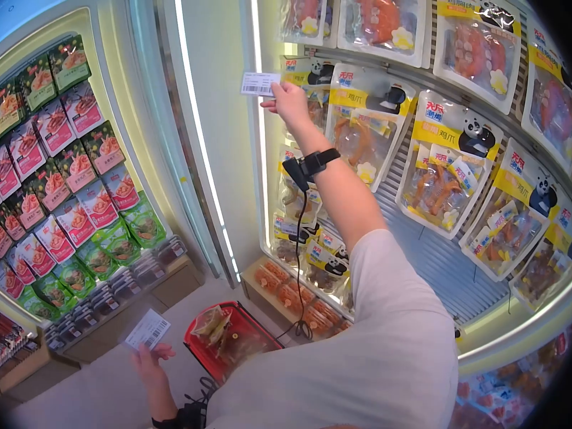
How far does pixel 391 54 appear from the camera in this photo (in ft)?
1.017

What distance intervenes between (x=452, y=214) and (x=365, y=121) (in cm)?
30.0

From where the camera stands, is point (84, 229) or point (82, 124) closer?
point (82, 124)

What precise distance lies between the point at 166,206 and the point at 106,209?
1.853 ft

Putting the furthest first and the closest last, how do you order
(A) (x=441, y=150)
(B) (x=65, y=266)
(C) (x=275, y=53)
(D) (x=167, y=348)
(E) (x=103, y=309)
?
(E) (x=103, y=309) > (B) (x=65, y=266) > (C) (x=275, y=53) > (A) (x=441, y=150) > (D) (x=167, y=348)

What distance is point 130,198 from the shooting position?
3.308 ft

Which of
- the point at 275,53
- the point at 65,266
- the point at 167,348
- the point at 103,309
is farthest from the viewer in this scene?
the point at 103,309

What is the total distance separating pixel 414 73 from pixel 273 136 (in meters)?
0.562

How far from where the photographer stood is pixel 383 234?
0.319m

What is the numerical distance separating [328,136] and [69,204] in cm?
122.7

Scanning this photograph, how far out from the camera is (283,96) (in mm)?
382

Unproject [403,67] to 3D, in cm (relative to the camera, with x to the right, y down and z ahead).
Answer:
(31.7, -36.9, 41.5)

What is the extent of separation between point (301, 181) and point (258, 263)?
0.903 meters

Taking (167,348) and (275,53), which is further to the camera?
(275,53)

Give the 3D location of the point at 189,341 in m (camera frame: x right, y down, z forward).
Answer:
(-0.503, 0.694, 0.964)

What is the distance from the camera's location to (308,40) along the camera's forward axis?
415 mm

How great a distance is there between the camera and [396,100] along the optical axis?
1.334 feet

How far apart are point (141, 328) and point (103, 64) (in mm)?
995

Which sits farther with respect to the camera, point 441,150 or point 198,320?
point 198,320

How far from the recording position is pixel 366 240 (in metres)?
0.322

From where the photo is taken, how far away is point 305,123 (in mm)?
385

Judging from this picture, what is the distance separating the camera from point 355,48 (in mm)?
344

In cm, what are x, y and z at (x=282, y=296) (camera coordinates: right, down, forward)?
(-1.4, 43.2, 111.5)
